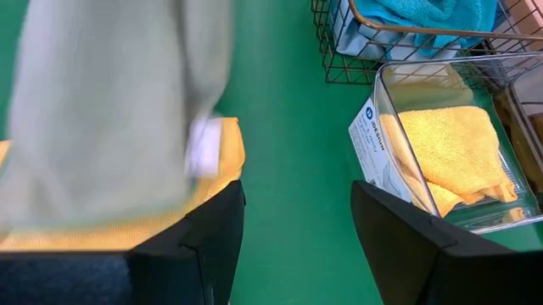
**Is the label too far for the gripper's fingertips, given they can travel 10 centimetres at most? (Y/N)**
Y

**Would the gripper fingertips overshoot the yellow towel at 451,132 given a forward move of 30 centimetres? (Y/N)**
Y

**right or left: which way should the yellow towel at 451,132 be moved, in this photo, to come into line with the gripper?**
left

